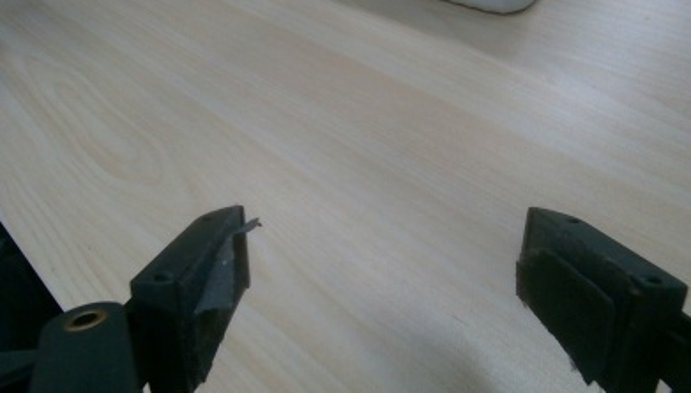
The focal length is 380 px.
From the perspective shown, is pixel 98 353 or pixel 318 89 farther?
pixel 318 89

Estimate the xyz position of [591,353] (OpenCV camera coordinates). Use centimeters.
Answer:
(4.9, 3.1, 7.5)

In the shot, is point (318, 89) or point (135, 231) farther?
point (318, 89)

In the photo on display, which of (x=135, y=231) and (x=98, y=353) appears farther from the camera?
(x=135, y=231)

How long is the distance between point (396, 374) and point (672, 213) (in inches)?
5.32

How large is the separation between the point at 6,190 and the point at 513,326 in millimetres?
255

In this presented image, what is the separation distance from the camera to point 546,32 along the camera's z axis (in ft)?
0.766

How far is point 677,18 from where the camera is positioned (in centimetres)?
23.0

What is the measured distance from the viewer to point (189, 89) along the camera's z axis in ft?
0.765

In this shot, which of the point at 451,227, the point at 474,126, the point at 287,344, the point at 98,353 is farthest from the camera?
the point at 474,126

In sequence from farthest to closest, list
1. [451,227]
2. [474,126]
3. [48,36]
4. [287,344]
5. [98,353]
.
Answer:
[48,36] > [474,126] > [451,227] > [287,344] > [98,353]

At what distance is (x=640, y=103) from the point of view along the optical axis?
0.196m

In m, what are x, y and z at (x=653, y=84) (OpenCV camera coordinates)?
(0.163, -0.059, 0.202)

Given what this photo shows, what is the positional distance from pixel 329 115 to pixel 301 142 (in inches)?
0.91

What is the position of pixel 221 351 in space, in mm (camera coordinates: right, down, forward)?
(-47, 59, 144)

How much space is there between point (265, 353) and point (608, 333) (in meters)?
0.113

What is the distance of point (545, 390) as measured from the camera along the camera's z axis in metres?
0.129

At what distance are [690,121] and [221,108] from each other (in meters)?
0.242

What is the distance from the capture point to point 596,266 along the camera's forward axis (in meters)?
0.074

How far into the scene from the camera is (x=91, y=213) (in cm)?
18.8

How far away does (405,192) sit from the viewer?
178 millimetres

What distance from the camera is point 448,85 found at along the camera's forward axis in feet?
0.704

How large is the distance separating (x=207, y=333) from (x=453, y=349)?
0.096 meters
